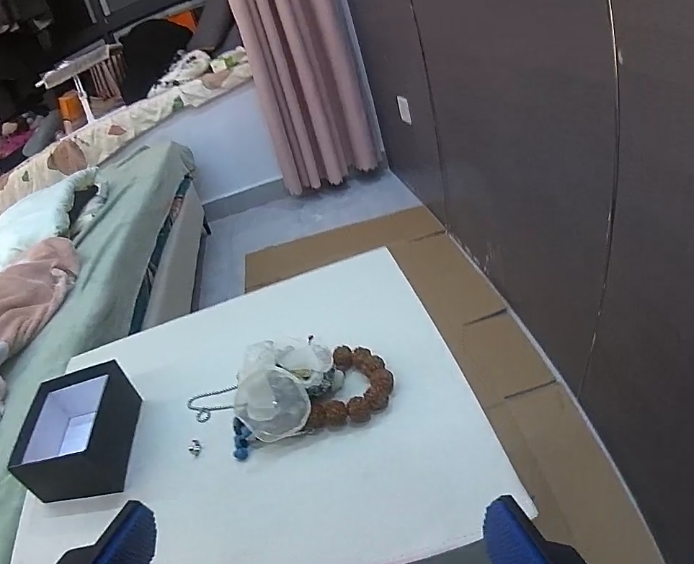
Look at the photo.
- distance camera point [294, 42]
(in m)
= 1.54
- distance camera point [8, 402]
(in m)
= 0.48
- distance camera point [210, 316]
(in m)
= 0.51
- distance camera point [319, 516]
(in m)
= 0.27
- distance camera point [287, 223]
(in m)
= 1.78
